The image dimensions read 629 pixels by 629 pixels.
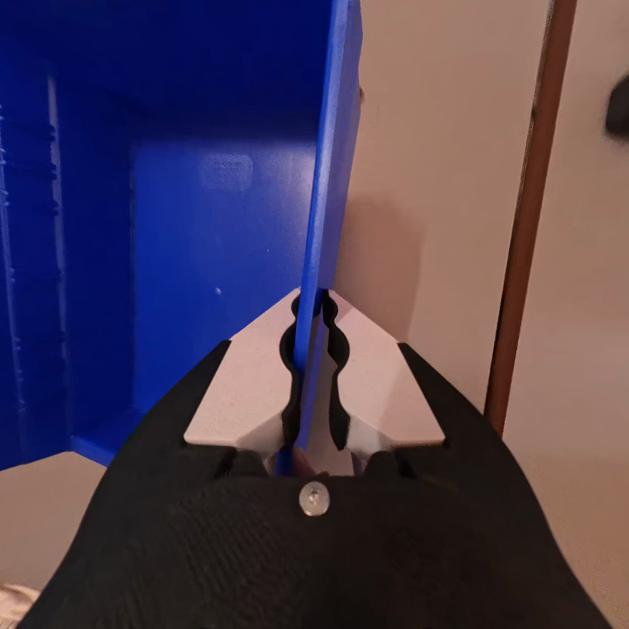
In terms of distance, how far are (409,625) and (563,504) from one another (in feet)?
1.118

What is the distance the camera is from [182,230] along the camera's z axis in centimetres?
21.4

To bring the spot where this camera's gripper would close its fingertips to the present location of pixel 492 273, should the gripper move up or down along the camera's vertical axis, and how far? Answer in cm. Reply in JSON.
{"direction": "up", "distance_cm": 2.5}

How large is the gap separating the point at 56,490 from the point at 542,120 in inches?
25.57

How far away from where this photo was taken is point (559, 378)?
24.9cm

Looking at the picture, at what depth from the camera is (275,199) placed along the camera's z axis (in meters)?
0.188

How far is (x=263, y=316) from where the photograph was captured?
108 millimetres

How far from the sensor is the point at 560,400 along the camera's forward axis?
24.9 cm

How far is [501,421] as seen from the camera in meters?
0.256

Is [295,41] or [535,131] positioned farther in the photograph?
[535,131]

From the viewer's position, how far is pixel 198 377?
0.080 metres

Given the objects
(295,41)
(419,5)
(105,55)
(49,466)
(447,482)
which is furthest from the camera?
(49,466)

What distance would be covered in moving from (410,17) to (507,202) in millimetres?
195

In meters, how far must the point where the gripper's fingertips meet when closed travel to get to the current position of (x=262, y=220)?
0.077

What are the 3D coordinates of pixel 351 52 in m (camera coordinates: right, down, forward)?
(0.014, -0.100, 0.101)

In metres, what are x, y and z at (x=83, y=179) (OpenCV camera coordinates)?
(-0.170, -0.100, 0.195)

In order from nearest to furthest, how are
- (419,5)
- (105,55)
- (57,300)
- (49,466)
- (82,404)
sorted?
(105,55) → (57,300) → (82,404) → (419,5) → (49,466)

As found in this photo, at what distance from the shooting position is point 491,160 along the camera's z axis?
24.5 centimetres

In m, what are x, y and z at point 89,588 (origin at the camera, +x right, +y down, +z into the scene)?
(-0.034, 0.041, 0.040)

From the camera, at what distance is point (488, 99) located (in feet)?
0.797

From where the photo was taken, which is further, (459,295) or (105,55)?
(459,295)

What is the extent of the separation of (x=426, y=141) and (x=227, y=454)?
0.301 meters

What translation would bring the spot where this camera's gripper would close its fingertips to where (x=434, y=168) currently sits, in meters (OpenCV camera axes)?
(0.114, -0.125, 0.098)

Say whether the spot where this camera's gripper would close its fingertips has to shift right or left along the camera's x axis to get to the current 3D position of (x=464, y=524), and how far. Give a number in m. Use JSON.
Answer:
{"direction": "right", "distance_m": 0.026}

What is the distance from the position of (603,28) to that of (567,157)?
112 mm

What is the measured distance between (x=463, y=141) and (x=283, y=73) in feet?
0.614

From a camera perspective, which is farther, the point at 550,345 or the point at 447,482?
the point at 550,345
